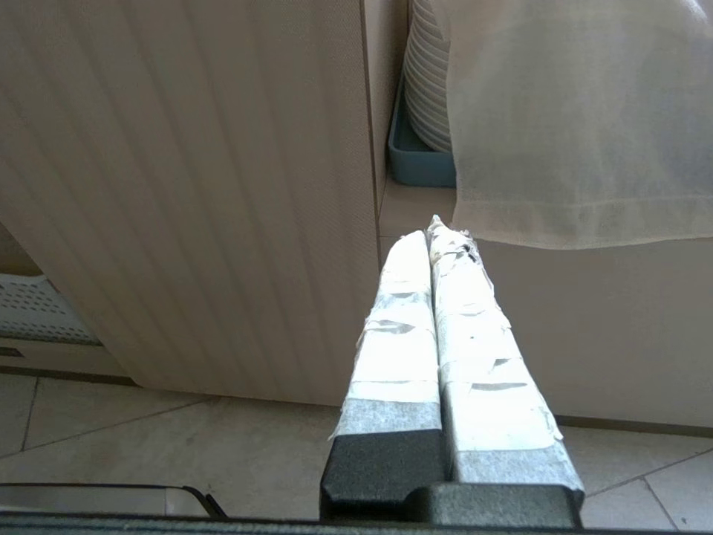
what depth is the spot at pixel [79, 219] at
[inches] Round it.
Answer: I'd estimate 20 inches.
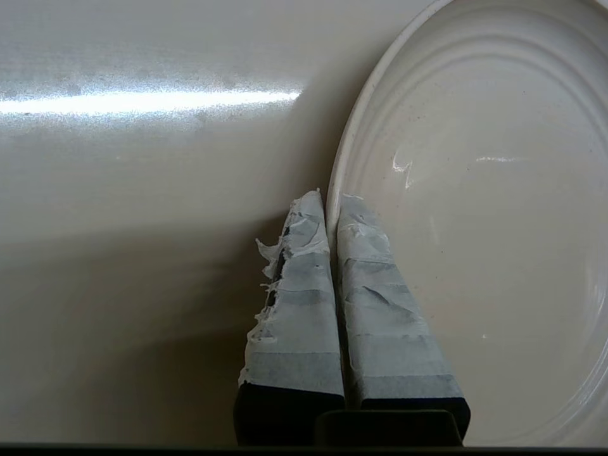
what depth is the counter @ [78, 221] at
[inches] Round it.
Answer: I'd estimate 4 inches.
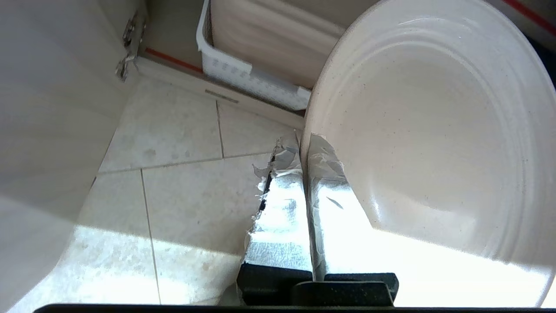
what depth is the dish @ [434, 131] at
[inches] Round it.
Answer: I'd estimate 6 inches.
